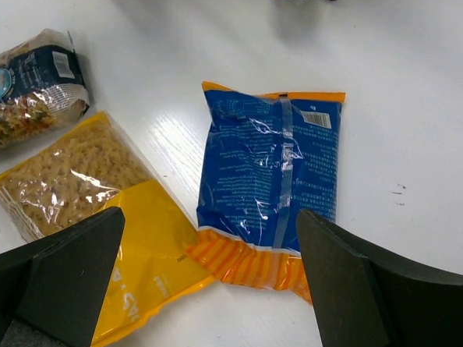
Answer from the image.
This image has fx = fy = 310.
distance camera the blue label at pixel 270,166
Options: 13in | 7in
13in

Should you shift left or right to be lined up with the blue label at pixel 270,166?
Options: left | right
right

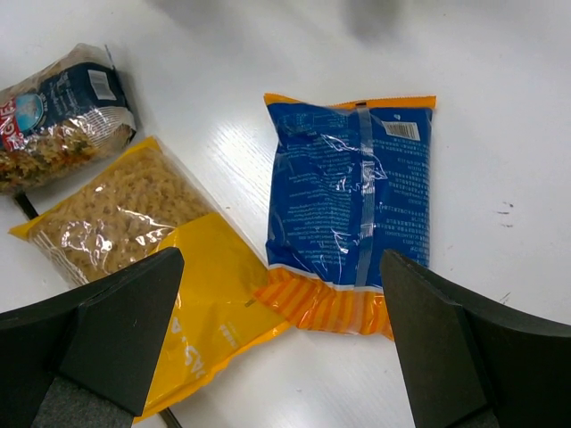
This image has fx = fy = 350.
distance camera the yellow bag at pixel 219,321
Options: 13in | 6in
13in

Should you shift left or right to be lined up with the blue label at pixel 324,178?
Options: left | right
right

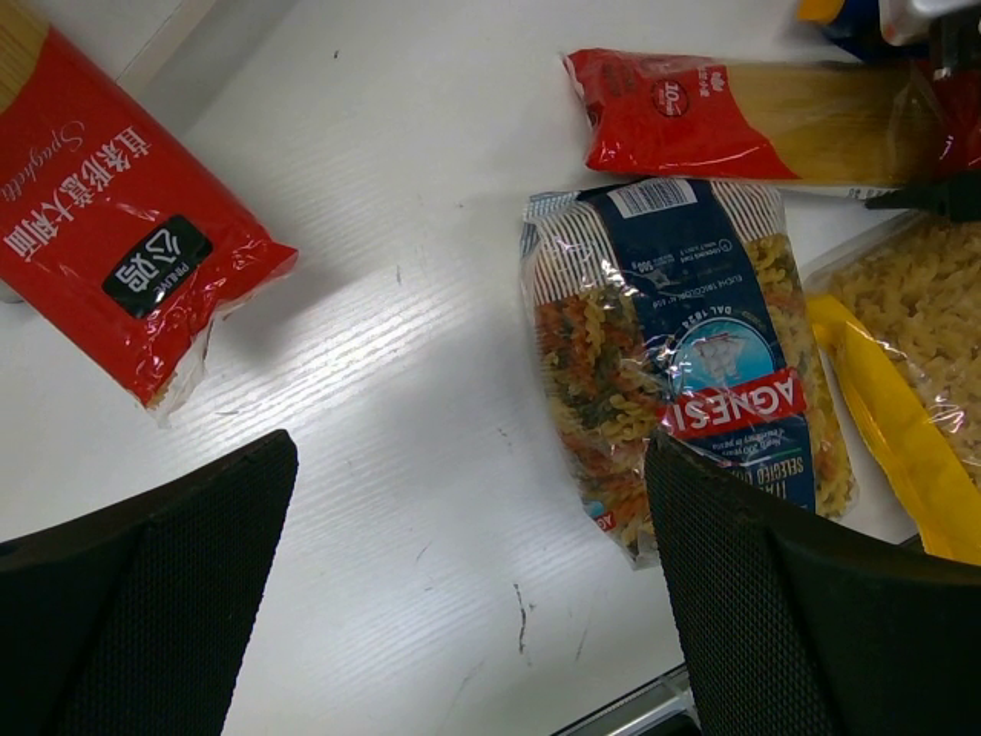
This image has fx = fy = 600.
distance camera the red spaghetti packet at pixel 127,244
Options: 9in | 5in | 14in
9in

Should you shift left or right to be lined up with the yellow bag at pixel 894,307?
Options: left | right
right

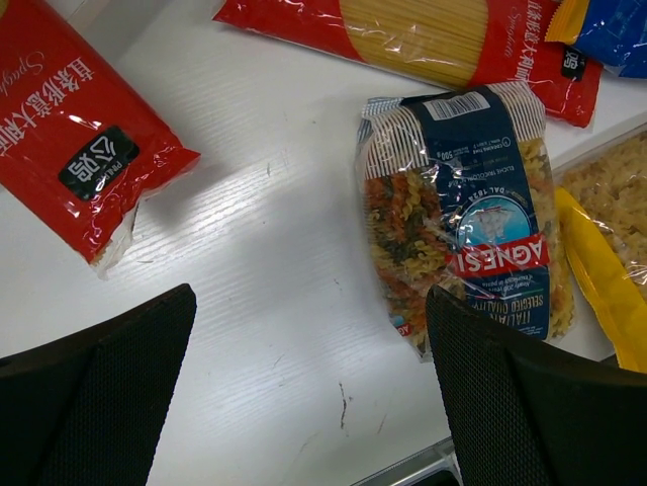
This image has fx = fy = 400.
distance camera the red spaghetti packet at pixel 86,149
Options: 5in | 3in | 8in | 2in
8in

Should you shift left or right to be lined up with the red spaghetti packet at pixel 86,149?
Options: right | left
left

